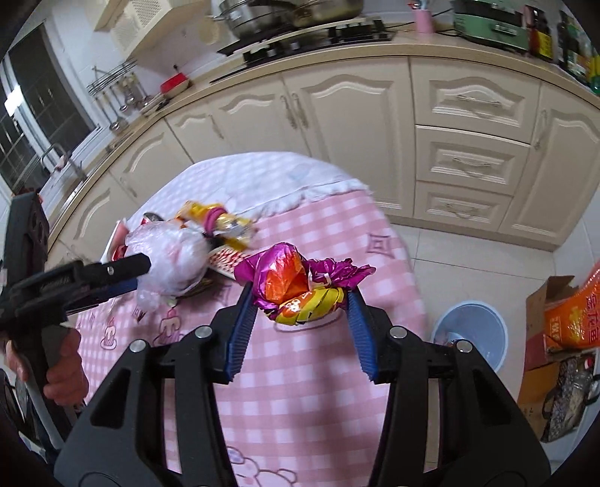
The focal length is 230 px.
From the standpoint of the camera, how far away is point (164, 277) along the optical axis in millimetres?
181

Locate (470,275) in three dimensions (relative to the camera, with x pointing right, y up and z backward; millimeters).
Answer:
(698, -187, -759)

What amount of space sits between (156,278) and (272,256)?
13.5cm

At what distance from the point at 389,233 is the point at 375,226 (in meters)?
0.015

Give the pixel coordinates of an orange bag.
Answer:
(570, 318)

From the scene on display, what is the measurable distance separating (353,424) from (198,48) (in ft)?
6.125

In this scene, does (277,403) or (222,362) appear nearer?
(222,362)

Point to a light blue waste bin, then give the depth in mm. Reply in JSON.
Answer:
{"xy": [473, 333], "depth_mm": 560}

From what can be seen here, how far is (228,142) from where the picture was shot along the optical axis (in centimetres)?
100.8

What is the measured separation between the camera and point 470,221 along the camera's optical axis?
0.773m

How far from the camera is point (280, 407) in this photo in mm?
131

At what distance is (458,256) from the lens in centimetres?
82.8

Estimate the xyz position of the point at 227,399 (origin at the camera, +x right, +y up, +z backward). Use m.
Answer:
(-0.060, -0.136, -0.144)

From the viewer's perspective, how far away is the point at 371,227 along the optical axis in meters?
0.206

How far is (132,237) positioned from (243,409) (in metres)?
0.202

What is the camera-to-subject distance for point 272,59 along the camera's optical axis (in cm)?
64.8

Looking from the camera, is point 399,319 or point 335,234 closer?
point 399,319

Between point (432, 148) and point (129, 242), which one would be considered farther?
point (432, 148)

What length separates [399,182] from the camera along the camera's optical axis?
2.644ft
